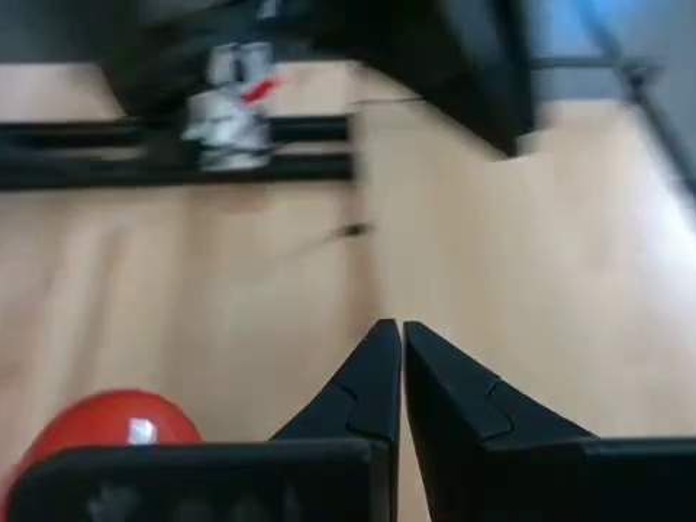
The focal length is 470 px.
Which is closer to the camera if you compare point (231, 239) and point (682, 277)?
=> Point (682, 277)
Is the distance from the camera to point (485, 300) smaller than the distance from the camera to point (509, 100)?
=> No
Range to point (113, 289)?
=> 16 inches
